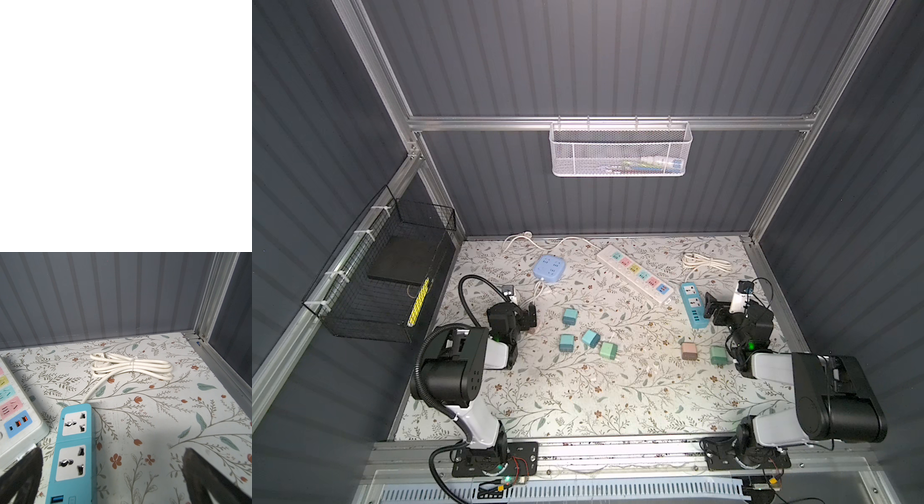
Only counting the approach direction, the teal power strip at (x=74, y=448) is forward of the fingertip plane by 6 centimetres.
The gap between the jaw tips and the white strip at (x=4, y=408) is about 23 centimetres.
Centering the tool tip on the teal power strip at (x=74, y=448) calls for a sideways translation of 5 centimetres to the left.
